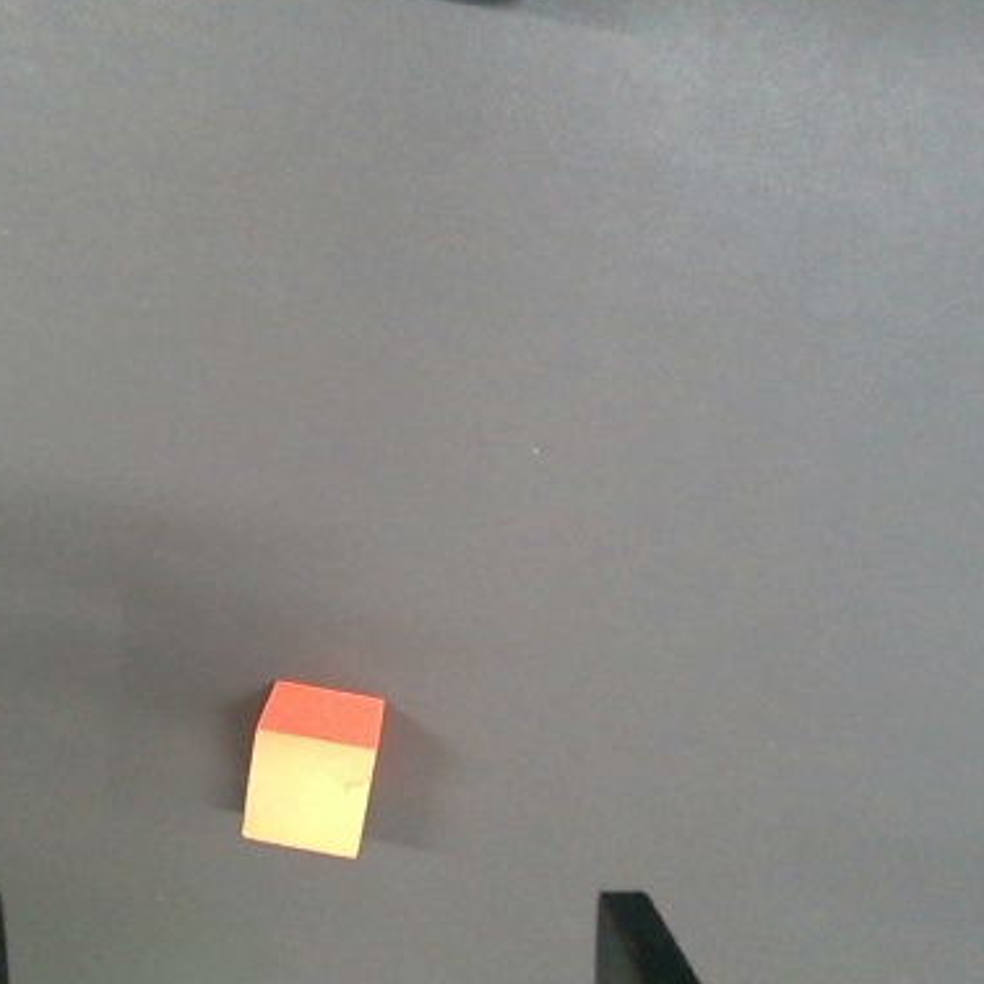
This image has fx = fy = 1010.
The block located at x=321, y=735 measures 0.059 metres across.
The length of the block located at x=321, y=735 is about 0.083 metres.
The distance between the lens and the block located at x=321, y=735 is 0.494 metres.
